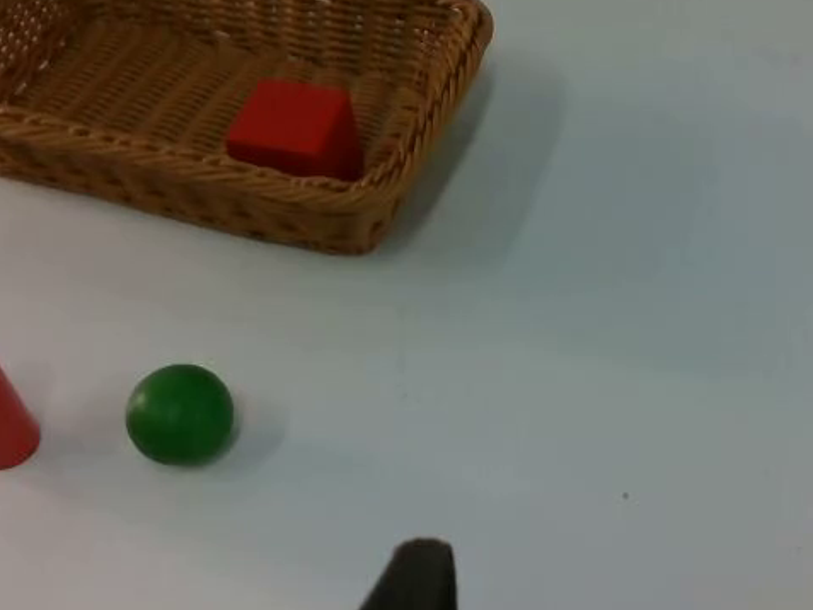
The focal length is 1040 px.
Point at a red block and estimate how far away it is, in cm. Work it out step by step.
Position in the image: (292, 130)
Edge pixels: (236, 121), (357, 137)
Size in the image = sqrt((357 - 236)^2 + (137 - 121)^2) = 122 px
Physical size: about 6.1 cm
Distance = focal length * physical size / size in the image = 1040 * 6.1 / 122 = 52.0 cm
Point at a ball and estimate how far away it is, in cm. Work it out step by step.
Position in the image: (179, 420)
Edge pixels: (179, 365), (179, 464)
Size in the image = 464 - 365 = 99 px
Physical size: about 4.2 cm
Distance = focal length * physical size / size in the image = 1040 * 4.2 / 99 = 44.1 cm
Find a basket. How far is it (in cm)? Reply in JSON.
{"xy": [118, 41], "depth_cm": 65.2}
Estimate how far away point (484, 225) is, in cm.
56.2
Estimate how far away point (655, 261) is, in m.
0.545
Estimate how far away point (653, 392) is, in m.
0.489
